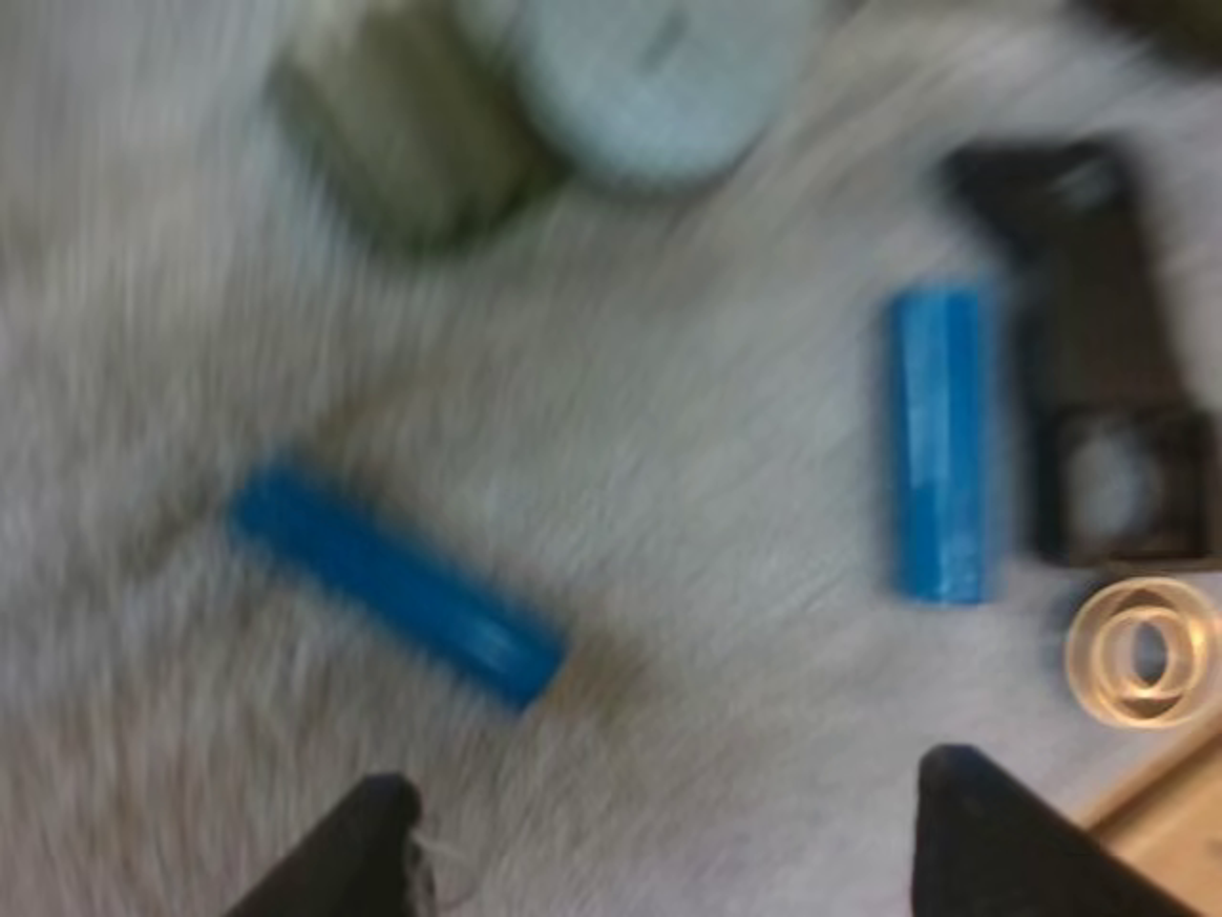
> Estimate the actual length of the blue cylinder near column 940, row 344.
61mm.
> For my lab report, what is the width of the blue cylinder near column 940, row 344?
roughly 17mm
